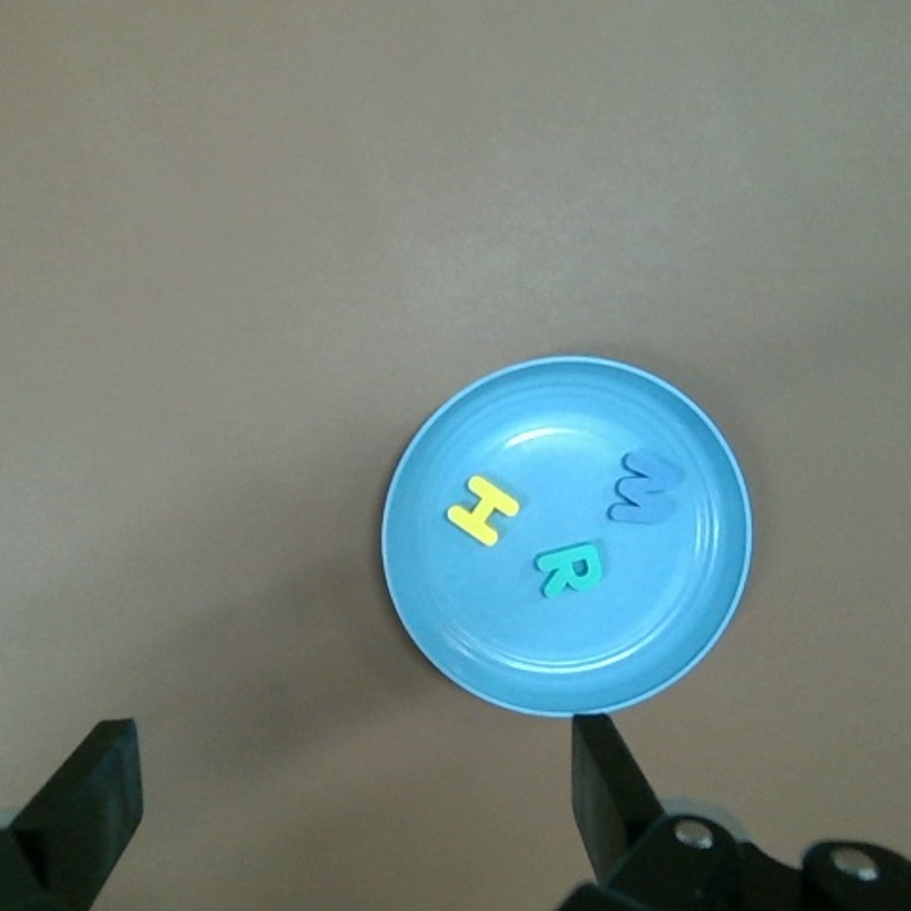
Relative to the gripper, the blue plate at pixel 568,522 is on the right.
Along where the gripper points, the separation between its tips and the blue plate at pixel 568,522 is 25.0 cm.
